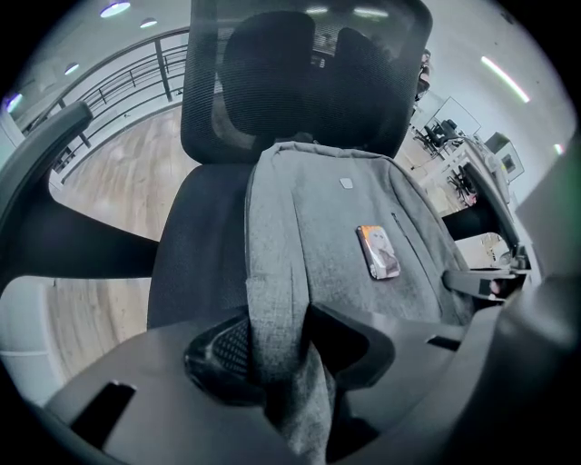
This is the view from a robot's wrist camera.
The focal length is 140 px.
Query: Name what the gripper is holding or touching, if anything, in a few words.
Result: Possibly the gray fabric bag
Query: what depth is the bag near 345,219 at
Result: Around 153 millimeters
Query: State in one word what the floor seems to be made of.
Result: Wood
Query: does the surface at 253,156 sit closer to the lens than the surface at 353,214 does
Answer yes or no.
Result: No
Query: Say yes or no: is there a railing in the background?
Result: Yes, at the upper left
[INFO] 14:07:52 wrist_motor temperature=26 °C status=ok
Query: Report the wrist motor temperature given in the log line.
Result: The wrist motor temperature is 26 °C.
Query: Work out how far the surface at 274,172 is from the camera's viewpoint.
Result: Around 147 millimeters
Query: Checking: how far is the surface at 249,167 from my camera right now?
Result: Around 225 millimeters
